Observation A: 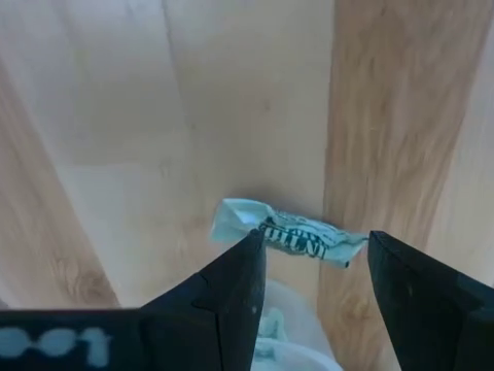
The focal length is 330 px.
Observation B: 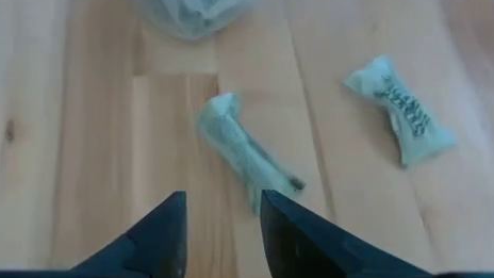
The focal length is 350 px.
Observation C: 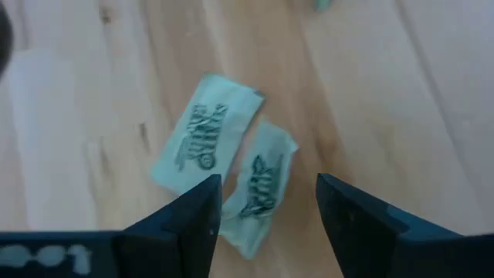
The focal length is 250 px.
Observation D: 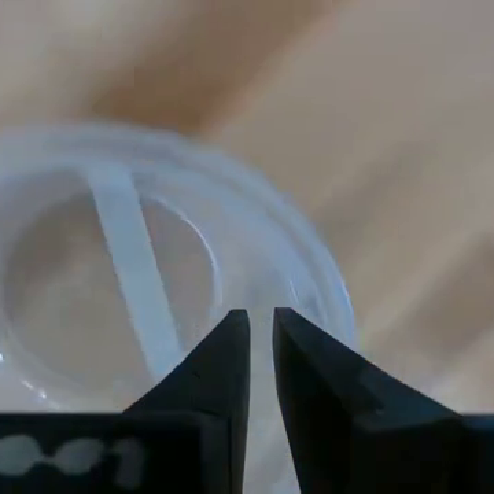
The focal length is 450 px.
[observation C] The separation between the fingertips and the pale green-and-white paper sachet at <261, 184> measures 0.3 inches.
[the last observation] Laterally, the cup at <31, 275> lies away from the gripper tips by 2.7 inches to the left.
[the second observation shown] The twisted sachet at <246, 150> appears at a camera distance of 6.1 inches.
